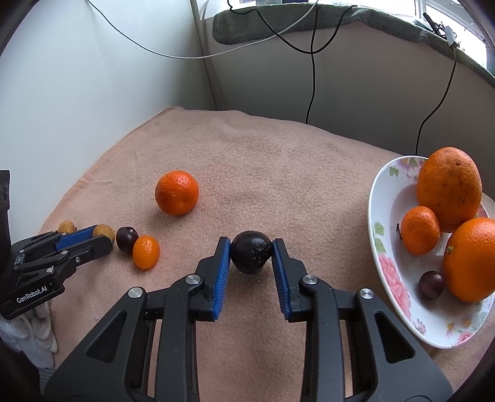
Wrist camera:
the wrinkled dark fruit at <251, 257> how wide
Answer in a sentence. That'd be about 2.5 cm.
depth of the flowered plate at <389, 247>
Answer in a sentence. It's roughly 10.0 cm from the lens.
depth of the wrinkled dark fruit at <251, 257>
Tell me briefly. Somewhere near 11.1 cm.
